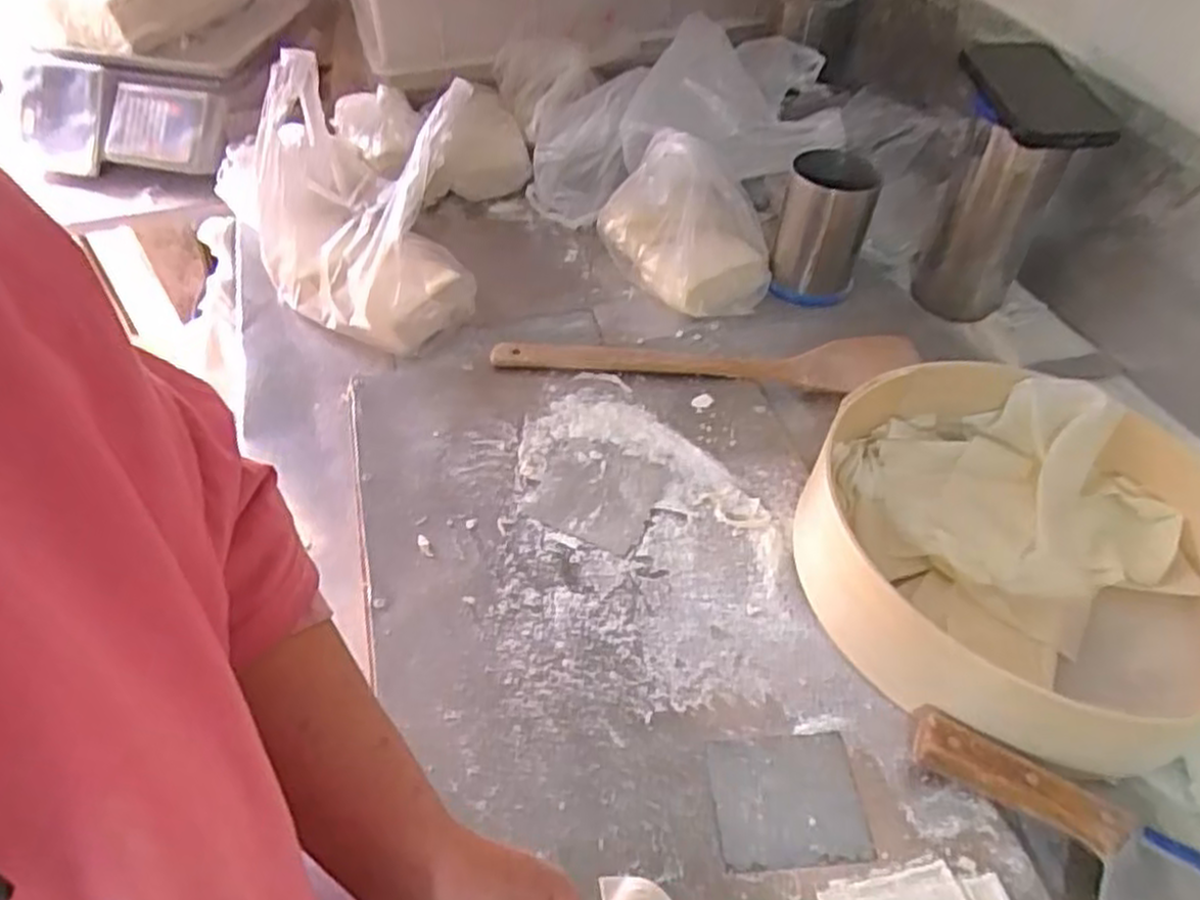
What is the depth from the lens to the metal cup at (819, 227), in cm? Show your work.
Opposite edges: (843, 148), (802, 305)
Real span across the line of sight ≈ 15.5 cm
Apparent span = √((843 - 802)² + (305 - 148)²) = 162 px
Focal length ≈ 800 px
Distance from the camera = focal length · real span / apparent span = 800 · 15.5 / 162 = 76.5 cm
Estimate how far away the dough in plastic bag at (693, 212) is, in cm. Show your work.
Opposite edges: (618, 185), (765, 296)
Real span across the line of sight ≈ 17.7 cm
Apparent span = √((765 - 618)² + (296 - 185)²) = 184 px
Distance from the camera = focal length · real span / apparent span = 800 · 17.7 / 184 = 77.0 cm
